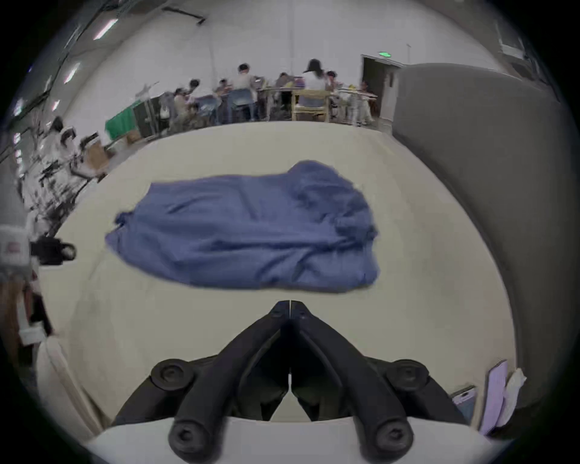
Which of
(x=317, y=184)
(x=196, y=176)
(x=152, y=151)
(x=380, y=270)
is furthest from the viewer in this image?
(x=152, y=151)

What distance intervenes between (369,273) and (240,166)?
1.492 ft

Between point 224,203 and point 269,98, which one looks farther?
point 269,98

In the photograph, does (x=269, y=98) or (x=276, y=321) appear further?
(x=269, y=98)

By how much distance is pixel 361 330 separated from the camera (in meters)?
0.19

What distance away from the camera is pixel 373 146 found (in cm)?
68.9

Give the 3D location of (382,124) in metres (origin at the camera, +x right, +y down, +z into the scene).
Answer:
(2.858, -3.324, 4.146)

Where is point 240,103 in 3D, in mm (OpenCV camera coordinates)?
(-849, -2217, 2350)

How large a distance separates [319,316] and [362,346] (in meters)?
0.07

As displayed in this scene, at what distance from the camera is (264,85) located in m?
2.35

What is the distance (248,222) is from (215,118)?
4009 millimetres

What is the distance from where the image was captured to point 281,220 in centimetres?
32.2

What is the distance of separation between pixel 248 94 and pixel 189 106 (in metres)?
1.53

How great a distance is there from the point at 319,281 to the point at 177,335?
220mm

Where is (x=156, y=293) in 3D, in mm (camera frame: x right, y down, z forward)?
(-216, 99, 214)

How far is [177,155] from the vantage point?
60.1 cm

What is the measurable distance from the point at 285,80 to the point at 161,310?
440.3 centimetres

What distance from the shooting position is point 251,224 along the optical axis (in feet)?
1.05

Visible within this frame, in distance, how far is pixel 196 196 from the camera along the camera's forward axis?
0.39 meters

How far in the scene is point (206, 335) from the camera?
0.18 m

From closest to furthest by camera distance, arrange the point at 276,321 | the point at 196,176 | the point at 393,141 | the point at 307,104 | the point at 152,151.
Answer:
the point at 276,321, the point at 196,176, the point at 152,151, the point at 393,141, the point at 307,104

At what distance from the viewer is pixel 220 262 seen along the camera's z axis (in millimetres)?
258

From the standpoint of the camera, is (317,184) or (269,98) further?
(269,98)
